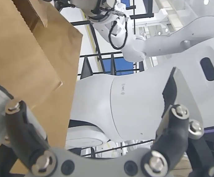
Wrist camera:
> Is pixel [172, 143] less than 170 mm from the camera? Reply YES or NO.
YES
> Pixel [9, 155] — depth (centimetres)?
8 cm
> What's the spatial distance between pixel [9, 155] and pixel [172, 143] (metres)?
0.08 m
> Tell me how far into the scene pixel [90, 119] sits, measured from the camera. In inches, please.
19 in
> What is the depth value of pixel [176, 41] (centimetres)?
56 cm
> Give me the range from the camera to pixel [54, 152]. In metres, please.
0.07 m
